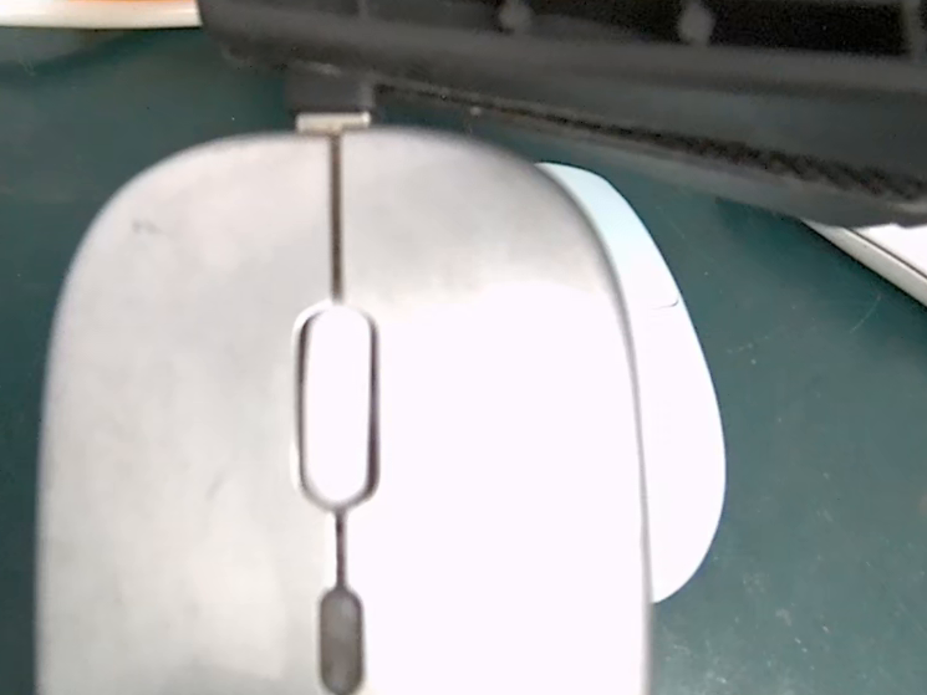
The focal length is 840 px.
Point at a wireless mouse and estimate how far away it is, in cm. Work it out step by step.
Location: (347, 562)
Opposite edges: (37, 613), (647, 613)
Span in pixels = 647 - 37 = 610 px
Physical span: about 5.7 cm
Depth = focal length * physical span / span in pixels = 840 * 5.7 / 610 = 7.8 cm
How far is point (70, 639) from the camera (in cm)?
7.7
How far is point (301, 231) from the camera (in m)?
0.083
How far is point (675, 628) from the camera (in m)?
0.209
